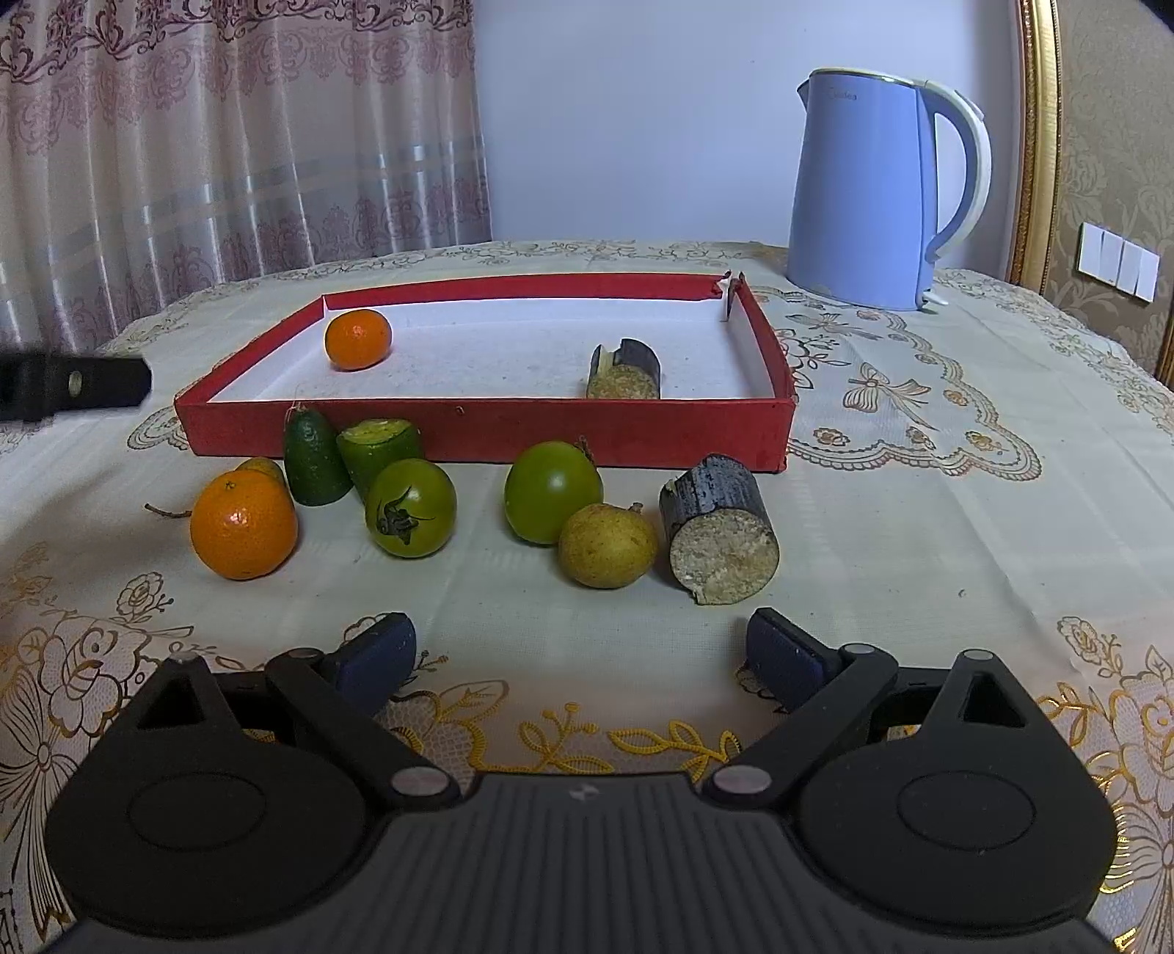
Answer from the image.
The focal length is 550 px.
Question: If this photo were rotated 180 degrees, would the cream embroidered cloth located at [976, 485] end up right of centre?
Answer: no

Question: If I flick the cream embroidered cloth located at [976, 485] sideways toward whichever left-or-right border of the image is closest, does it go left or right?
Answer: right

